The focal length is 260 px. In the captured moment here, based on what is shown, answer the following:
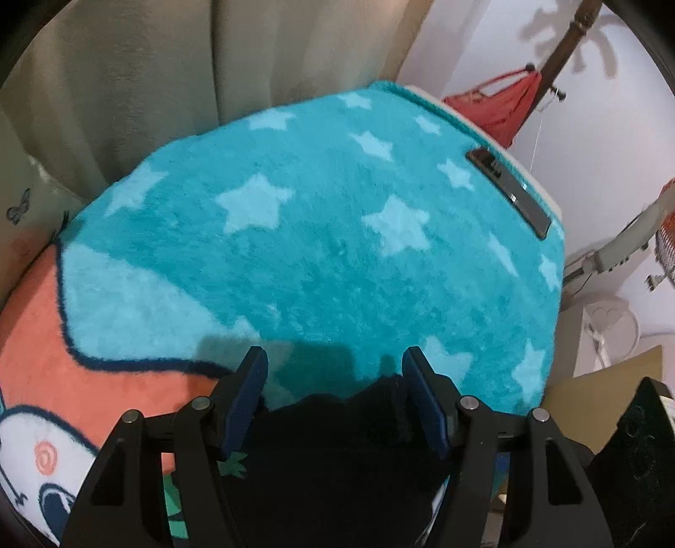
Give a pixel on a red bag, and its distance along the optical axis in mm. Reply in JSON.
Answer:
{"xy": [498, 105], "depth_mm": 390}

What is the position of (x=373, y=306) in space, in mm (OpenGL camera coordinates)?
(24, -15, -159)

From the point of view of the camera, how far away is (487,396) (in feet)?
0.48

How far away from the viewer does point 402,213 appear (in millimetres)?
199

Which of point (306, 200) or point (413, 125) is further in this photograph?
point (413, 125)

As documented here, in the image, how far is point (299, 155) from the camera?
8.00 inches

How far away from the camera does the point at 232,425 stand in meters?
0.07

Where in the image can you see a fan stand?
(611, 252)

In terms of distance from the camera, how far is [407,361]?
0.10 meters

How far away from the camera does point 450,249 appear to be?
193 mm

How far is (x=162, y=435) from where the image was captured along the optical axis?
0.188 feet

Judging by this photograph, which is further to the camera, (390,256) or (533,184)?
(533,184)

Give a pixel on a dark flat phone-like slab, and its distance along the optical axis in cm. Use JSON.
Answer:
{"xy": [508, 192], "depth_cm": 27.1}

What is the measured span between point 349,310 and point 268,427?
82mm

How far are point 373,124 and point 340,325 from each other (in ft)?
0.79

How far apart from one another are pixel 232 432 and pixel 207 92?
275mm

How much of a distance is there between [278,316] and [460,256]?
14.8 cm

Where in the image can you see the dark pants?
(337,447)

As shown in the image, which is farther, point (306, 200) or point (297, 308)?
point (306, 200)

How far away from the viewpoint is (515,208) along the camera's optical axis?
265 millimetres

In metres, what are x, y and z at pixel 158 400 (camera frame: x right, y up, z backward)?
(-0.097, -0.064, -0.107)
